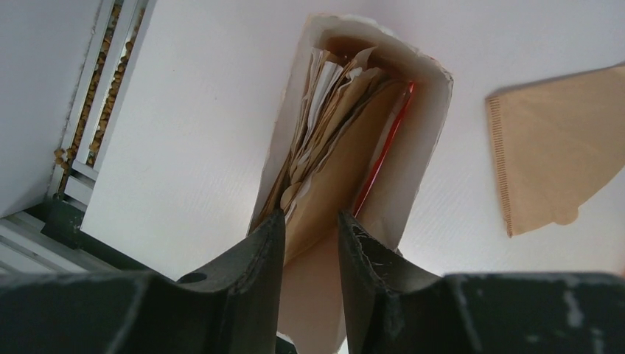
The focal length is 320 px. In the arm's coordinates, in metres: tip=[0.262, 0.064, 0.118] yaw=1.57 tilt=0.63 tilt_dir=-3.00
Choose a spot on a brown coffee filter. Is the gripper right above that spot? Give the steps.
Brown coffee filter: pixel (556, 119)
Going straight down, the gripper lands at: (314, 203)
Offset right in the image ≈ 0.167 m
Offset up in the image ≈ 0.037 m
Image right, in the arm's axes = (cos(yaw), sin(yaw)) = (cos(1.57), sin(1.57)) = (0.001, 1.000)
Image up, in the arm's axes = (-sin(yaw), cos(yaw)) = (-1.000, 0.001)
Move = offset right * image right + offset up * image up = 0.167 * (0.001, 1.000) + 0.037 * (-1.000, 0.001) = (-0.037, 0.167) m
Target = tip + move = (0.262, 0.064) + (-0.037, 0.167) = (0.225, 0.231) m
Distance to move = sqrt((-0.037)^2 + 0.167^2) = 0.171 m
Lined up (within 0.02 m)? 0.171 >= 0.02, so no
